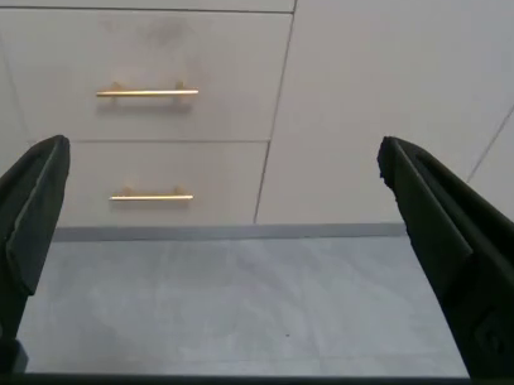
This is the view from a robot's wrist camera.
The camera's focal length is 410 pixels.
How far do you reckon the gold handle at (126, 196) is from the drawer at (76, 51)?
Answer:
32.3 cm.
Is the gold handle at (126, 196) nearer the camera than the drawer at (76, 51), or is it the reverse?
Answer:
The drawer.
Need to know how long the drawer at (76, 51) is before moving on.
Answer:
41.5 cm.
